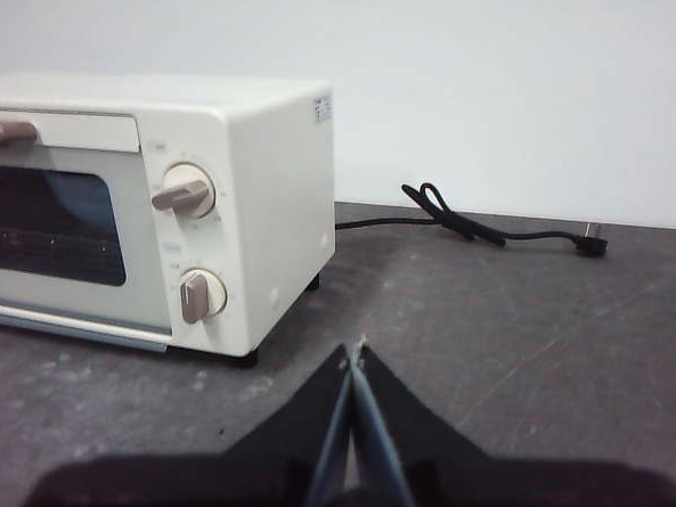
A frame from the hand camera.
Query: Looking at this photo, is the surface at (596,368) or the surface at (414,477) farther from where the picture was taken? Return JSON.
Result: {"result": "surface at (596,368)"}
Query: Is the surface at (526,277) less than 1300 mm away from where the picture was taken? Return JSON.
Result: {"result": true}
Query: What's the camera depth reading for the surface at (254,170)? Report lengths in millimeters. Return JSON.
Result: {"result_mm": 351}
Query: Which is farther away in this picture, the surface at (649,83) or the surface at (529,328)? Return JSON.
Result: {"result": "surface at (649,83)"}
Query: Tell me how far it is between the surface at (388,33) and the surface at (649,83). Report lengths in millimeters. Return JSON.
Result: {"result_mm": 345}
